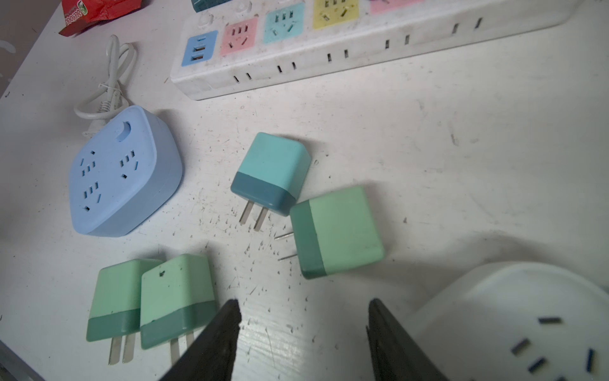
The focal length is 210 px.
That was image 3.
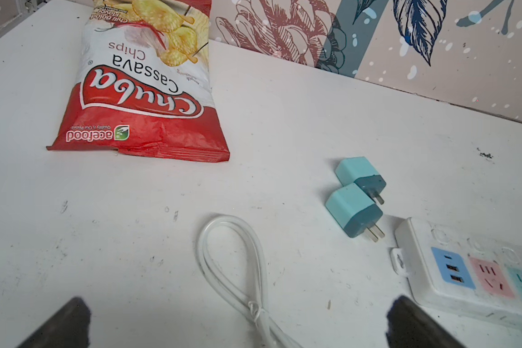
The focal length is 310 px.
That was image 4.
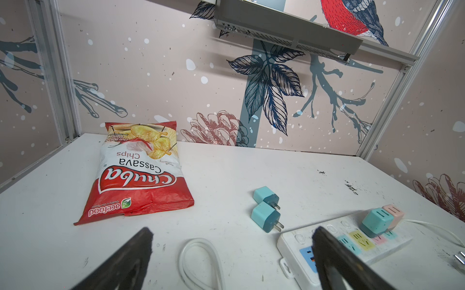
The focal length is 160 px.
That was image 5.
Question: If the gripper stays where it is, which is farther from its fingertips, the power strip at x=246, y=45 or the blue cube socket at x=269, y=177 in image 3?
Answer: The power strip

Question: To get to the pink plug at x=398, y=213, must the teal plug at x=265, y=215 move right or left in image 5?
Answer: Right

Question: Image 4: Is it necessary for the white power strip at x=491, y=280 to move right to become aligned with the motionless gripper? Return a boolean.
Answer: False

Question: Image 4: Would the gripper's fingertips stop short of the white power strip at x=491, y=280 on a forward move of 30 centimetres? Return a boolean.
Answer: False

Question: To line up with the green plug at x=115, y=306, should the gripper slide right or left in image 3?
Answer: Left

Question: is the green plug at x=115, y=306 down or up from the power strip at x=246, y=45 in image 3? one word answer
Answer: Down

